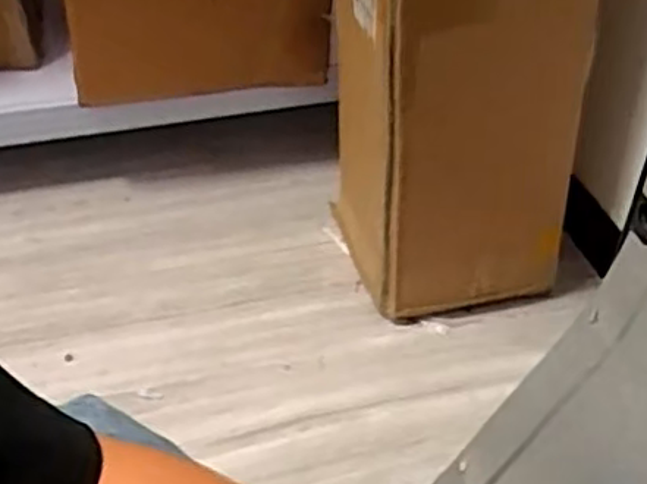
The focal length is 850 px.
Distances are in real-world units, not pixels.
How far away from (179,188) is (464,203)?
0.411m

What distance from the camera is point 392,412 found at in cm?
87.3

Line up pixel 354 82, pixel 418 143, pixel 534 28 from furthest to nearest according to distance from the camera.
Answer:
pixel 354 82 → pixel 418 143 → pixel 534 28

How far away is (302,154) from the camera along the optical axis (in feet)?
3.866

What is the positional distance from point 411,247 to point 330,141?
29.4 cm

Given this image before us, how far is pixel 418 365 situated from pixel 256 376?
17.1 centimetres

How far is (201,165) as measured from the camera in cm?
115.1

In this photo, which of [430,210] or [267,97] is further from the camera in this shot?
[267,97]

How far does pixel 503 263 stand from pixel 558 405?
0.531 meters

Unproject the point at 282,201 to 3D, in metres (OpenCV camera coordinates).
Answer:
(-0.054, -0.053, 1.104)

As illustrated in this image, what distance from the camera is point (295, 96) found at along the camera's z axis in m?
1.069

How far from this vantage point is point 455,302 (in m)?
0.953

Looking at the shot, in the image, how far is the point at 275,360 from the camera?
0.907 metres

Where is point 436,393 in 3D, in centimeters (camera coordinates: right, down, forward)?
(11.5, 15.3, 88.8)

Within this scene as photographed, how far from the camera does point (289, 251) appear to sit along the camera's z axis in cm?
103.0

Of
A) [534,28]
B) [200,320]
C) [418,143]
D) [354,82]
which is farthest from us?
[354,82]

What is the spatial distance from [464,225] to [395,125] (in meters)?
0.189

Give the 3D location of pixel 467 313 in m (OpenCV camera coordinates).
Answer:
(0.159, 0.078, 0.959)

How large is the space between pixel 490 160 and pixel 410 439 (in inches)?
11.35

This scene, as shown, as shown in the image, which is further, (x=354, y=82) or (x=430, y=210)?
(x=354, y=82)

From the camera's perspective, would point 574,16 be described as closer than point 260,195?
Yes

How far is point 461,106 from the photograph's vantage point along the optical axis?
2.654 feet

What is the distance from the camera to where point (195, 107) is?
41.29 inches
